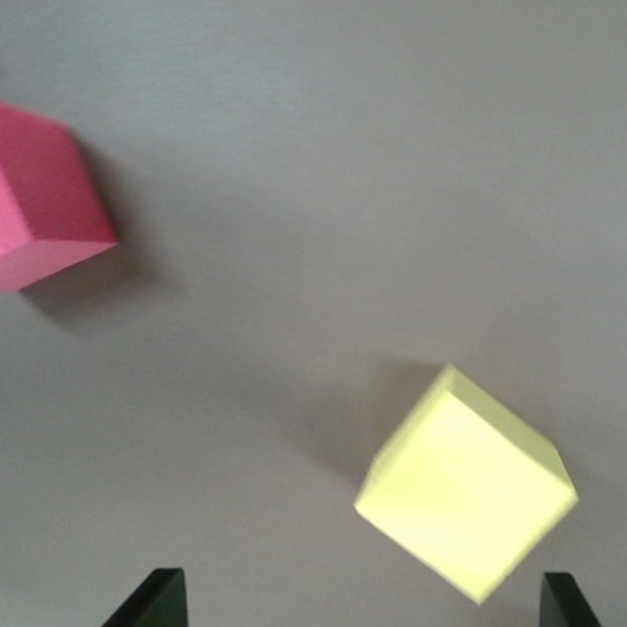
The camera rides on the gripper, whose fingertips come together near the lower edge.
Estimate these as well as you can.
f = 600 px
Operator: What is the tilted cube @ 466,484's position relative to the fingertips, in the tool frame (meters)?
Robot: 0.034 metres right, 0.017 metres up and 0.060 metres forward
